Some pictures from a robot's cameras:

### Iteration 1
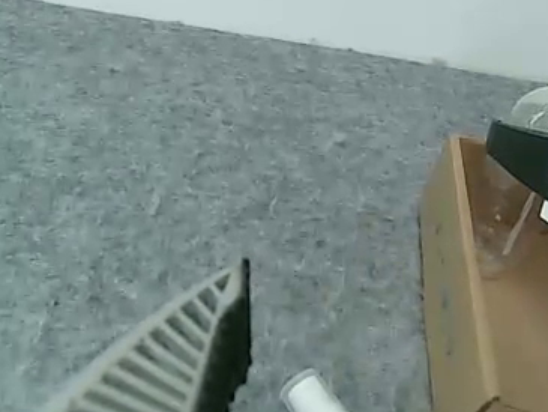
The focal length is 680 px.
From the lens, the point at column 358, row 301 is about 31 cm away.
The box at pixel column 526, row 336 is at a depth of 32 cm.
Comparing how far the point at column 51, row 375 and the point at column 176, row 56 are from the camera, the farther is the point at column 176, row 56.

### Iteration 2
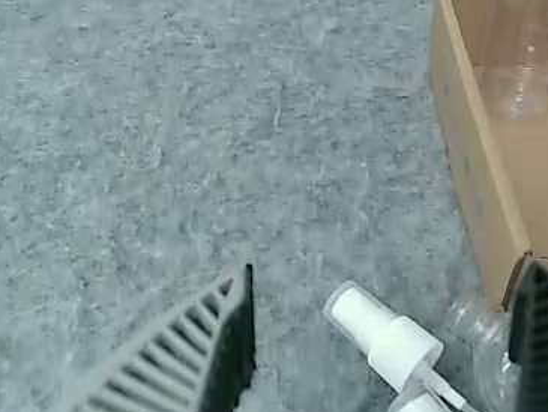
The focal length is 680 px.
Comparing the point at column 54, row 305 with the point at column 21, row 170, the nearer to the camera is the point at column 54, row 305.
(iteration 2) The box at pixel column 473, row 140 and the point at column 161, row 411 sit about 19 cm from each other.
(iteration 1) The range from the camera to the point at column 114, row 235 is 32 cm.

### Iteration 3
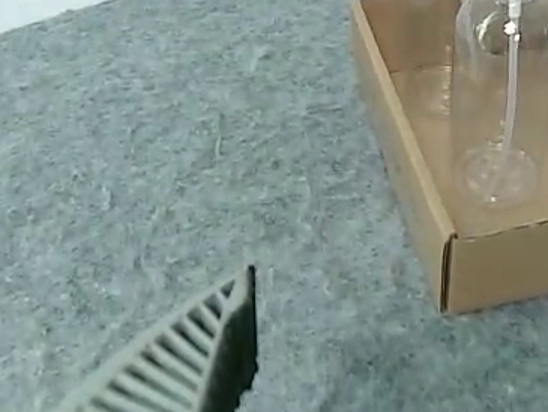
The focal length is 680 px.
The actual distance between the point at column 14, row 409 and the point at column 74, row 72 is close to 21 cm.
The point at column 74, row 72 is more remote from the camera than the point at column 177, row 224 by 9 cm.
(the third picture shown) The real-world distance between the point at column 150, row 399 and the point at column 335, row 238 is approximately 21 cm.
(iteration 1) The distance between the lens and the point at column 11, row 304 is 28 cm.
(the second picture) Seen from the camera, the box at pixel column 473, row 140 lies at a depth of 25 cm.
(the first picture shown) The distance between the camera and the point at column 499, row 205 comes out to 36 cm.
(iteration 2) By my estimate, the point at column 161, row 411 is 9 cm from the camera.
